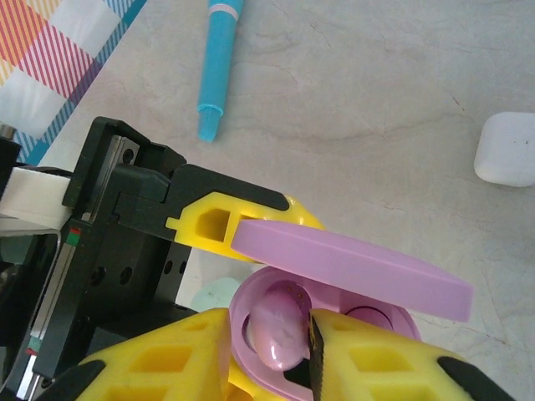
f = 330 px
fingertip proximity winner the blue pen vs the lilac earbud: The lilac earbud
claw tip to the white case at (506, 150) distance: 25 centimetres
